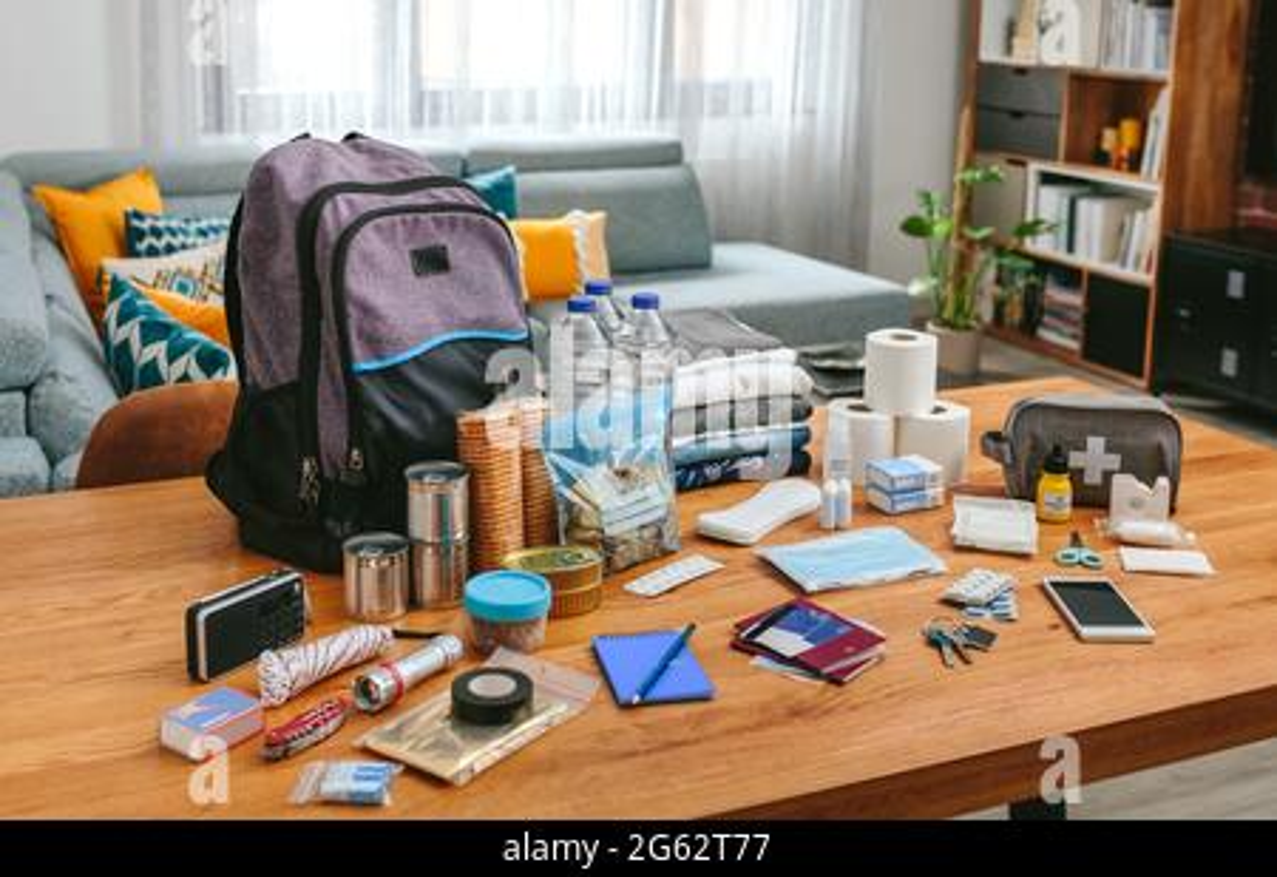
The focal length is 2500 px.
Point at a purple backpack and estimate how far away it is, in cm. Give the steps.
Position in the image: (356, 336)
Endpoints: (299, 563), (401, 149)
Size in pixels = √((401 - 299)² + (563 - 149)²) = 426 px
True size ≈ 43.5 cm
Distance = focal length · true size / size in pixels = 2500 · 43.5 / 426 = 255.3 cm
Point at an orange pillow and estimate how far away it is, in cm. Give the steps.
Position in the image: (97, 225)
Endpoints: (80, 293), (140, 168)
Size in pixels = √((140 - 80)² + (293 - 168)²) = 139 px
True size ≈ 26.5 cm
Distance = focal length · true size / size in pixels = 2500 · 26.5 / 139 = 476.6 cm
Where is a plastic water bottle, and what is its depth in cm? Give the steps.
Position in the image: (648, 367)
Endpoints: (639, 293), (668, 449)
Size in pixels = √((668 - 639)² + (449 - 293)²) = 159 px
True size ≈ 16.9 cm
Distance = focal length · true size / size in pixels = 2500 · 16.9 / 159 = 265.7 cm
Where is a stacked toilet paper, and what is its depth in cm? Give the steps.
Position in the image: (898, 412)
Endpoints: (861, 483), (932, 336)
Size in pixels = √((932 - 861)² + (483 - 336)²) = 163 px
True size ≈ 18.6 cm
Distance = focal length · true size / size in pixels = 2500 · 18.6 / 163 = 285.3 cm
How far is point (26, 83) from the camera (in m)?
5.392
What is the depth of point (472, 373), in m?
2.579
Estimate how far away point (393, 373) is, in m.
2.525
